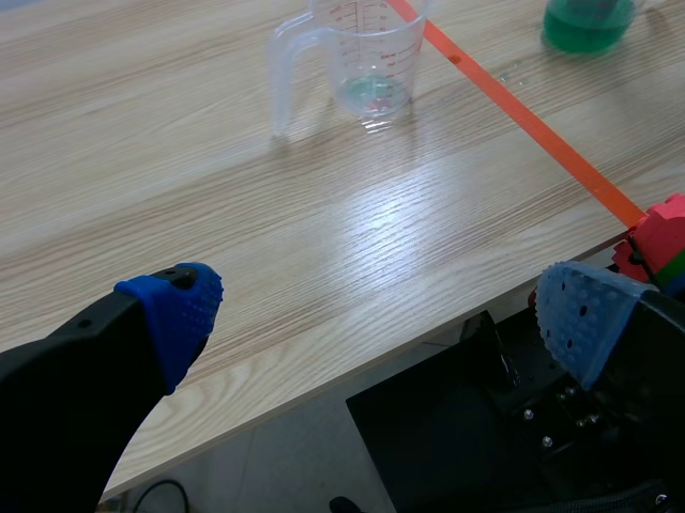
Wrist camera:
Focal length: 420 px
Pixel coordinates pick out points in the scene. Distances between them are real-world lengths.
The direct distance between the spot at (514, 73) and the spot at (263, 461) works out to eighty-three centimetres.
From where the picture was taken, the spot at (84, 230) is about thirty-three centimetres away.
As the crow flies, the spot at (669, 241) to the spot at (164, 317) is thirty centimetres.
